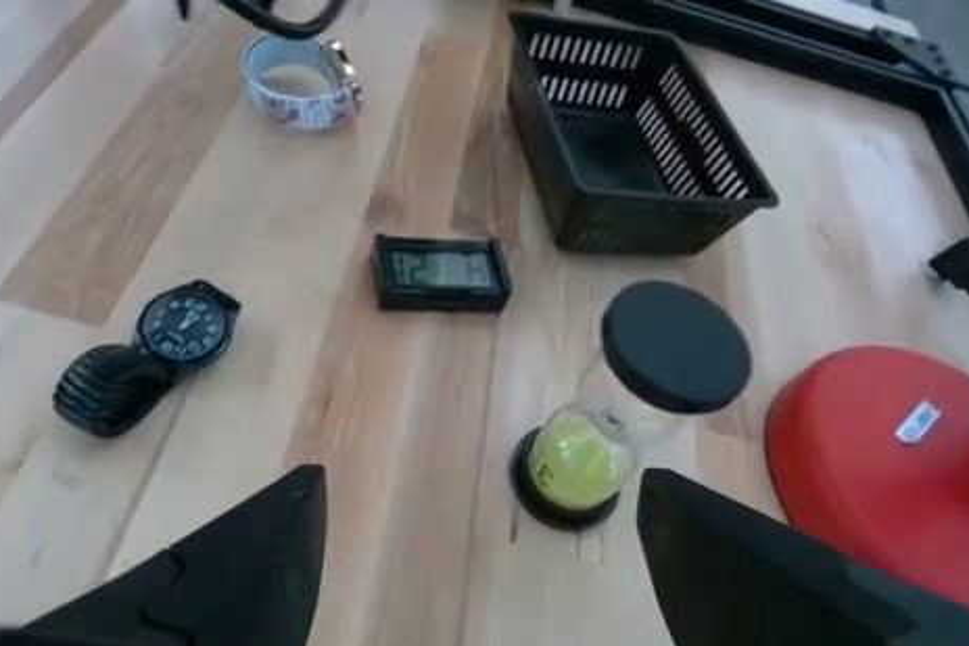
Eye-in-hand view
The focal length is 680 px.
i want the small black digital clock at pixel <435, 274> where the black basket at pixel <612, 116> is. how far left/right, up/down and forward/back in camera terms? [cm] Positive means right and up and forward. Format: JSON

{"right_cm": 11.9, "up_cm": 12.4, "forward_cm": 12.7}

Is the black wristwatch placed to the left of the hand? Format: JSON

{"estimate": true}

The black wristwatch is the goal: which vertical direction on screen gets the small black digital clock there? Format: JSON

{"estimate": "down"}

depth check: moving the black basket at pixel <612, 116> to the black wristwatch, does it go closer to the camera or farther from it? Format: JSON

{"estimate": "closer"}

